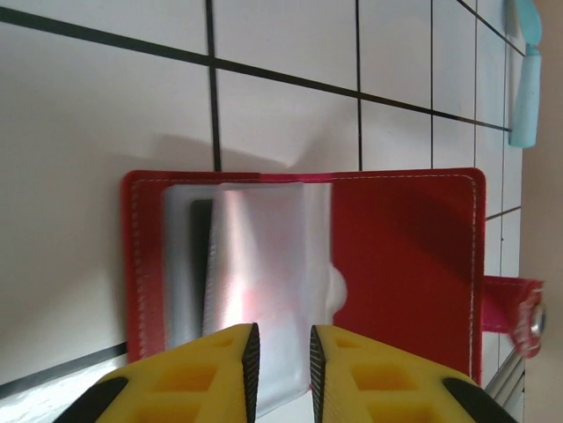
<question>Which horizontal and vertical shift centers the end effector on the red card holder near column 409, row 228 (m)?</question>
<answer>right 0.052 meters, up 0.002 meters</answer>
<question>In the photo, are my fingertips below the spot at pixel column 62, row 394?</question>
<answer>no</answer>
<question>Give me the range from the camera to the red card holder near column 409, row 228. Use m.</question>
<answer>0.144 meters</answer>
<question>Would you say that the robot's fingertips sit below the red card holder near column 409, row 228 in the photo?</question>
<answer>yes</answer>
